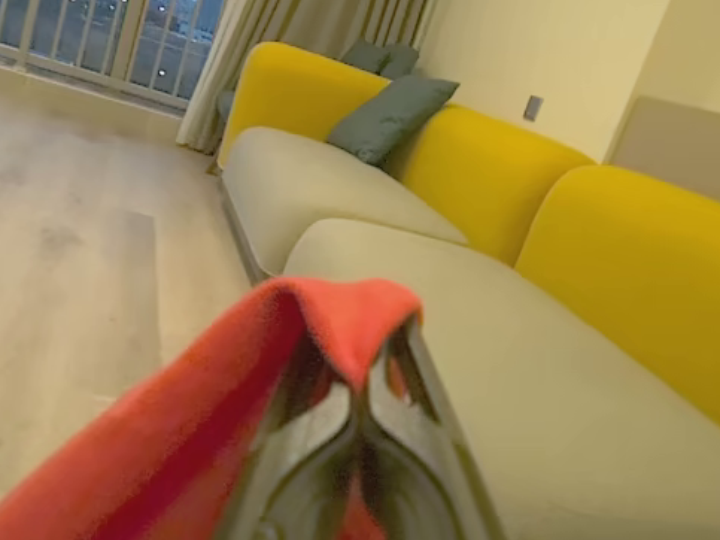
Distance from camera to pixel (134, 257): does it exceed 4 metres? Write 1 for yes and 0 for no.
0
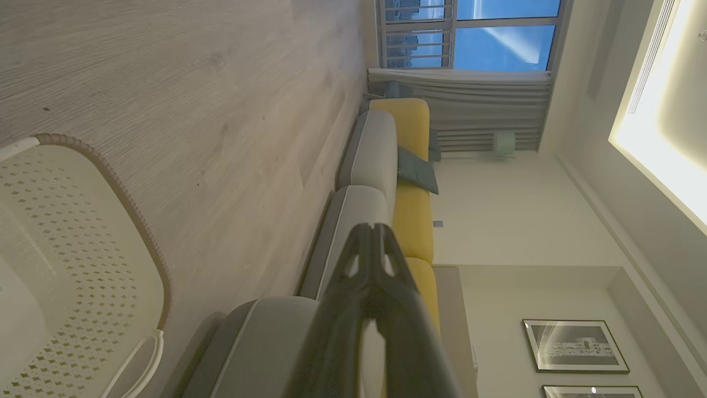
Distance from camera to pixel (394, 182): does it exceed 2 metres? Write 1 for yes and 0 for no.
1
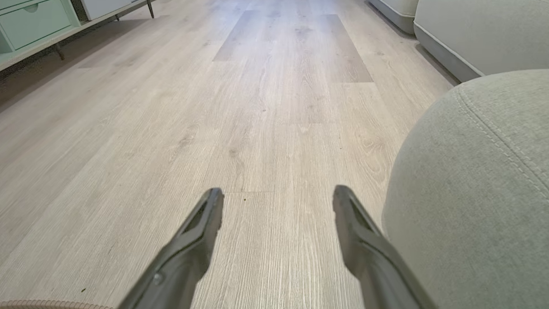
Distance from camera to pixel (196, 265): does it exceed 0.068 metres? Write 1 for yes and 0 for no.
1
